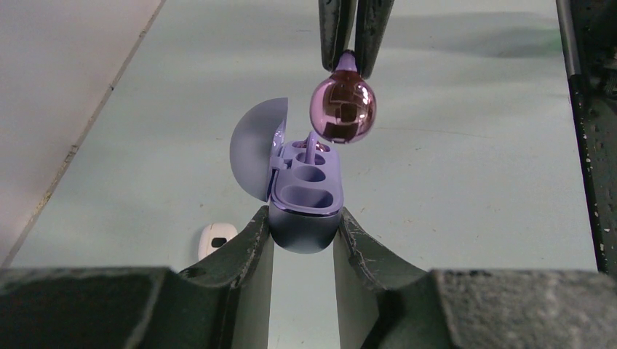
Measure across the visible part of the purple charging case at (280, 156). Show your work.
Actual span ≈ 6.0 cm
Edge pixels: (250, 109), (333, 239)
Span in pixels = √((333 − 250)² + (239 − 109)²) = 154 px
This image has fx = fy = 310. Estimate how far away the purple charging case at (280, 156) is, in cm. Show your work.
Depth = focal length × actual span / span in pixels = 310 × 6.0 / 154 = 12.1 cm
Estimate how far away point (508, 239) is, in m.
0.34
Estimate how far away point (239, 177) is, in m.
0.11
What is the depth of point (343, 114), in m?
0.08
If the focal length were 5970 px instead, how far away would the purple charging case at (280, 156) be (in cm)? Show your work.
Depth = focal length × actual span / span in pixels = 5970 × 6.0 / 154 = 232.6 cm
